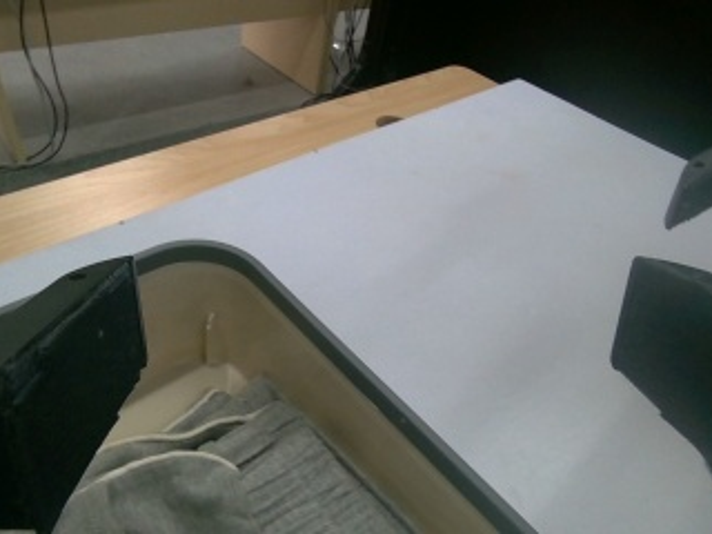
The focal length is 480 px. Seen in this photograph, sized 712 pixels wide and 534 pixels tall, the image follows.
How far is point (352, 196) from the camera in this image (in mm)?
440

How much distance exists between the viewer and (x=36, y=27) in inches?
48.10

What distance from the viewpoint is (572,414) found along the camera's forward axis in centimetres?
31.7

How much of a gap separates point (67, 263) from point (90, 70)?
201.9cm

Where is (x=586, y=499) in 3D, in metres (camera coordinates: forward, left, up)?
(0.277, -0.129, -0.131)

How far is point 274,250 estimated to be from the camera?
14.72 inches

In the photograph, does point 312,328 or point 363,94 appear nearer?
point 312,328

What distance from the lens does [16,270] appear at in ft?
1.024

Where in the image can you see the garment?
[223, 472]

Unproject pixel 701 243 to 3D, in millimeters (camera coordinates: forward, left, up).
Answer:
(488, -336, 23)

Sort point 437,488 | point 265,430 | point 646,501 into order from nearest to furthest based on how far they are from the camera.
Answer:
1. point 437,488
2. point 265,430
3. point 646,501

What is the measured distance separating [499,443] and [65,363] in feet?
0.900

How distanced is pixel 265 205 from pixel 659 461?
33.0 centimetres

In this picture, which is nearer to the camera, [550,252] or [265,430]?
[265,430]

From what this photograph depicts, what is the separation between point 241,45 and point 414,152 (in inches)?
84.83

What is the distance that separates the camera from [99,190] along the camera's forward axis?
1.358 feet

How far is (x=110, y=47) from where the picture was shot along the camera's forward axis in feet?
6.875

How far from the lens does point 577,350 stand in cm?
35.6
